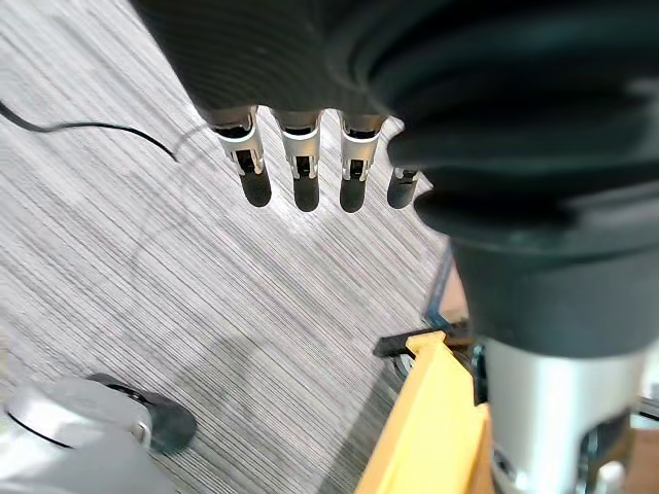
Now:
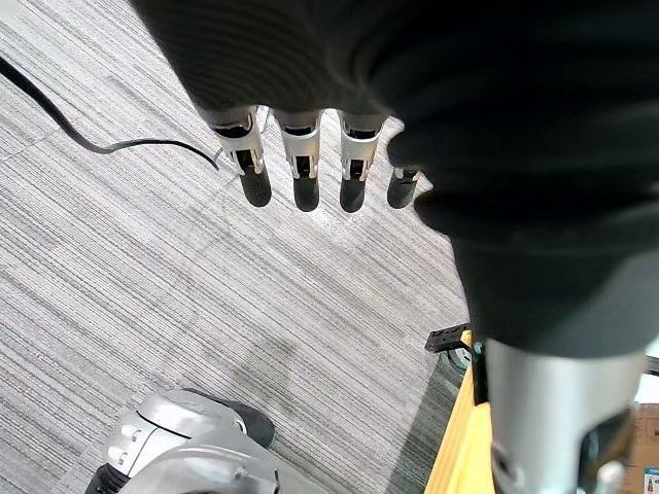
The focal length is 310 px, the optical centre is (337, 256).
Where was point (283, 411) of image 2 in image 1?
[211, 408]
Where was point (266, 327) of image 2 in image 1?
[203, 315]
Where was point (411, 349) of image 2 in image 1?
[358, 352]
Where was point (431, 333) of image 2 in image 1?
[380, 338]
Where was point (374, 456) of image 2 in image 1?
[305, 462]
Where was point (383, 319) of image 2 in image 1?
[333, 319]
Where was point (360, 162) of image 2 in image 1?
on the gripper
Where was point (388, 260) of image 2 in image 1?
[345, 260]
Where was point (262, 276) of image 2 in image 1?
[206, 259]
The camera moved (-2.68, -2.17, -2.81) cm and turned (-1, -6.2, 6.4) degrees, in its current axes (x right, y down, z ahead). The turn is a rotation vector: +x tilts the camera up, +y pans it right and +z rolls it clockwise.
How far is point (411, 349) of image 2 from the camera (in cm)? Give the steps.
In image 1: (358, 352)
Lens distortion: small
Without the rotation = (358, 352) rotated by (1, 6.2, -6.4) degrees = (402, 343)
Disparity in x = 402 - 411 = -9 px, too small to triangulate
Estimated depth ~ 71.3 cm
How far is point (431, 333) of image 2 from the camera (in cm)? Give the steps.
In image 1: (380, 338)
Lens distortion: small
Without the rotation = (380, 338) rotated by (1, 6.2, -6.4) degrees = (423, 327)
Disparity in x = 423 - 431 = -8 px, too small to triangulate
Estimated depth ~ 74.1 cm
